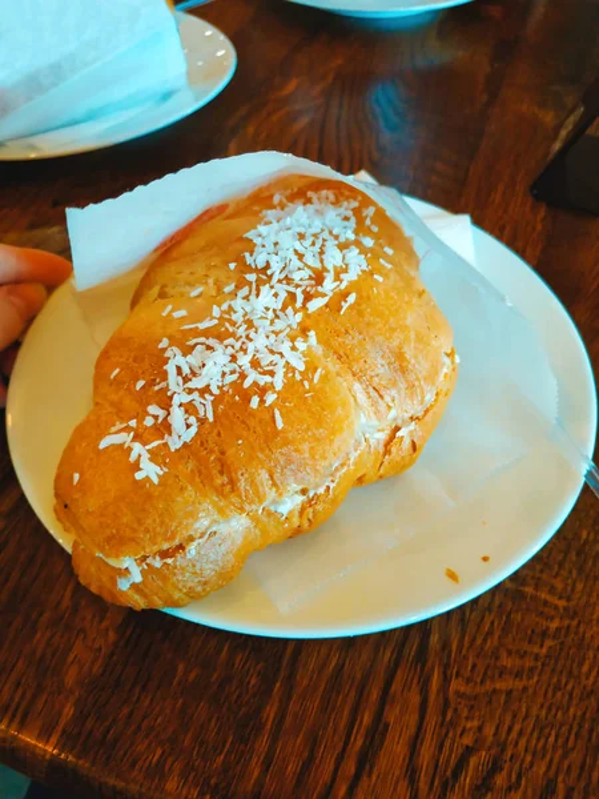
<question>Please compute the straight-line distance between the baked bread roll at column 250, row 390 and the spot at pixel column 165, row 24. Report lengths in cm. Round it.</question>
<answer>22 centimeters</answer>
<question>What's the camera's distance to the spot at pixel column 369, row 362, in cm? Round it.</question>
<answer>30 centimeters</answer>
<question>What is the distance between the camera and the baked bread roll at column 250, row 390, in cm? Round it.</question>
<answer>28 centimeters</answer>
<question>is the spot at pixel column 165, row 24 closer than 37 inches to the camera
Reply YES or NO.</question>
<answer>YES</answer>
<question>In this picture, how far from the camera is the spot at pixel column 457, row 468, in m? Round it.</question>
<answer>0.32 meters</answer>
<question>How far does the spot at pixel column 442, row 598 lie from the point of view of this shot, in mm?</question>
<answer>284 millimeters</answer>
